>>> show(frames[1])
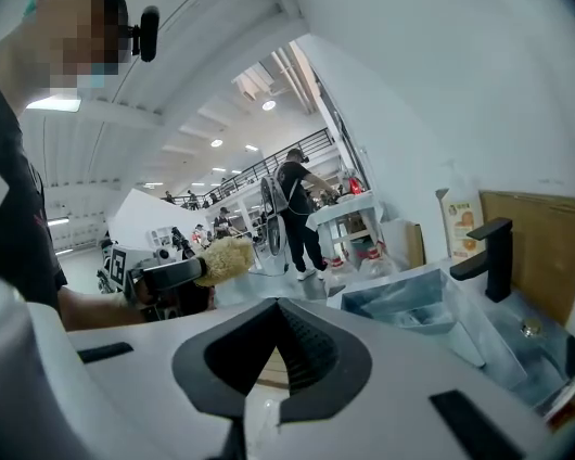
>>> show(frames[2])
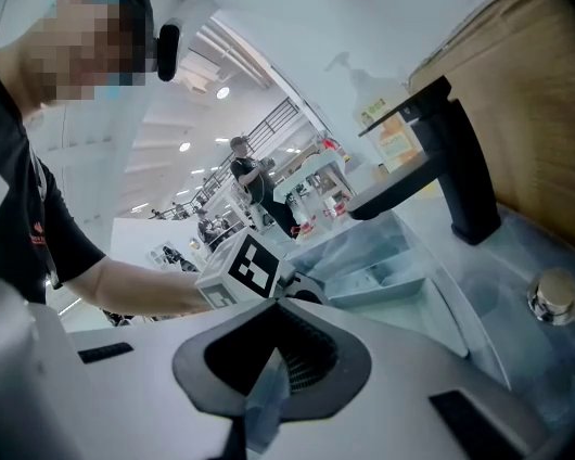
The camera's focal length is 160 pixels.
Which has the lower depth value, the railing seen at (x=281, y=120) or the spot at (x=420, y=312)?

The spot at (x=420, y=312).

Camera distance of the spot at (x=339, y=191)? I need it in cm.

136.9 cm.

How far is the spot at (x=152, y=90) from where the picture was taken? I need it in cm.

103.2 cm.

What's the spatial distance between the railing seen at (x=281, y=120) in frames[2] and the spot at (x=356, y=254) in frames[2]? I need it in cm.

700.0 cm.

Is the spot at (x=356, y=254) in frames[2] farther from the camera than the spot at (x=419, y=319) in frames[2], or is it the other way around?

The spot at (x=356, y=254) in frames[2].

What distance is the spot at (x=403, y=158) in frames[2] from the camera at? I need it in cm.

24.0 cm.

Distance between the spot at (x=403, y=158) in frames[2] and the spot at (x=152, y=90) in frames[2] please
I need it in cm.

221.4 cm.

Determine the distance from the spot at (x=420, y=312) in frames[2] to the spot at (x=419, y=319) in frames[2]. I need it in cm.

1.3 cm.

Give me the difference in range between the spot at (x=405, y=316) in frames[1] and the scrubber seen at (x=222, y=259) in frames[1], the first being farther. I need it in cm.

28.3 cm.

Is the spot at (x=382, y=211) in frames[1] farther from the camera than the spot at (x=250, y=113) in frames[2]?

No.

